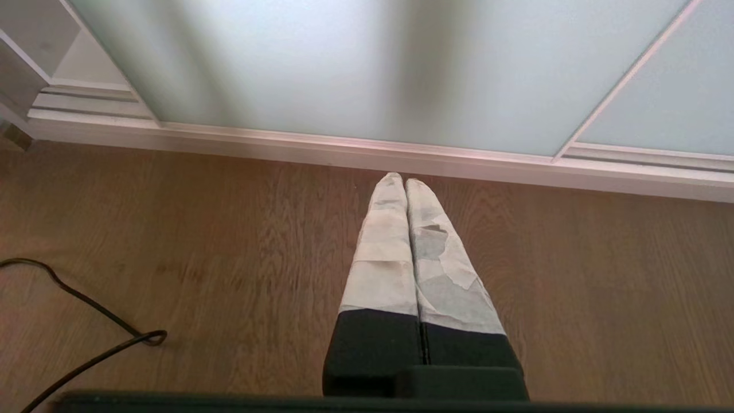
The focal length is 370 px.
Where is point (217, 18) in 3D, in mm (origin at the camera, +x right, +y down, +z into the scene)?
(-212, -266, 512)

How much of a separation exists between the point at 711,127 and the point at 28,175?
135.1cm

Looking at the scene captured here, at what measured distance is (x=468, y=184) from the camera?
820 millimetres

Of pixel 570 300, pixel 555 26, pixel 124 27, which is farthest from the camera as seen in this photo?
pixel 570 300

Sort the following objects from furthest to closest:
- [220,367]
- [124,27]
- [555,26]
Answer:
1. [220,367]
2. [124,27]
3. [555,26]

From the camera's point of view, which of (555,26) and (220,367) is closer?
(555,26)

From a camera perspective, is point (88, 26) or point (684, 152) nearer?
point (88, 26)

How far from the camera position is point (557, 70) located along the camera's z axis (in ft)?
1.82

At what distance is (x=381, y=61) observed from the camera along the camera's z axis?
1.842 feet

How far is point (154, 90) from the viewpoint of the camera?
66.1 cm

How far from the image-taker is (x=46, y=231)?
2.386 ft

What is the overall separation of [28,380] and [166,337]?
22.1cm

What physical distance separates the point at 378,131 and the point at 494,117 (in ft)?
0.70

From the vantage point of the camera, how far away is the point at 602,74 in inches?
22.04

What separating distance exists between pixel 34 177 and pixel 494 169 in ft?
3.20

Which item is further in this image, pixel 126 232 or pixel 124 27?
pixel 126 232

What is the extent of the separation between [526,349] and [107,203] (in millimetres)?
877

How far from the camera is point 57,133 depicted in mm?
789

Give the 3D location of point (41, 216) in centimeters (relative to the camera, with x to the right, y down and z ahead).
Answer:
(-66.4, 1.6, 73.9)

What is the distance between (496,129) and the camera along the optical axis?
686 mm

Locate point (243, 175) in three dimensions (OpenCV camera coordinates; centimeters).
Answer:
(-27.3, -7.1, 80.1)

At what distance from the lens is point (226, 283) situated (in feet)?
2.31

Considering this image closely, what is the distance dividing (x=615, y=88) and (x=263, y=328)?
2.362 feet
